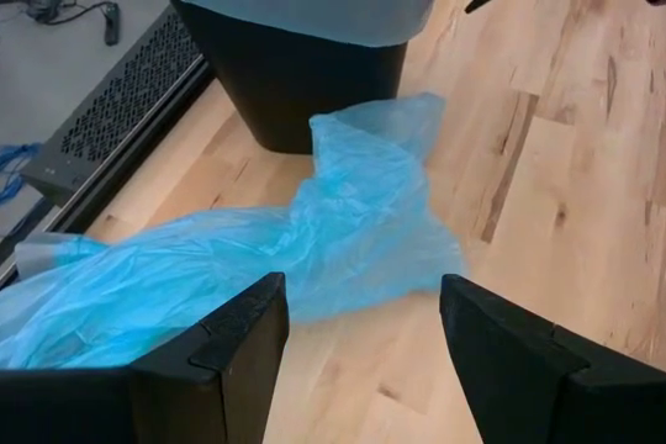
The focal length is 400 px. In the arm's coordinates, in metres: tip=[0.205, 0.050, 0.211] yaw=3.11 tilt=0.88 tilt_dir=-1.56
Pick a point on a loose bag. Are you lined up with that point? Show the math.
Loose bag: at (241, 271)
Going straight down, the gripper lands at: (360, 401)
Error right in the image: about -0.073 m
Error up in the image: about 0.063 m
Image right, in the arm's axes = (cos(yaw), sin(yaw)) = (cos(3.11), sin(3.11)) = (-1.000, 0.032)
Image up, in the arm's axes = (-sin(yaw), cos(yaw)) = (-0.032, -1.000)
Move = error right * image right + error up * image up = -0.073 * (-1.000, 0.032) + 0.063 * (-0.032, -1.000) = (0.071, -0.065) m
New position = tip + move = (0.205, 0.050) + (0.071, -0.065) = (0.276, -0.015) m
Length of the move = sqrt(0.071^2 + (-0.065)^2) = 0.096 m
Lined up (within 0.02 m)? 0.096 >= 0.02, so no
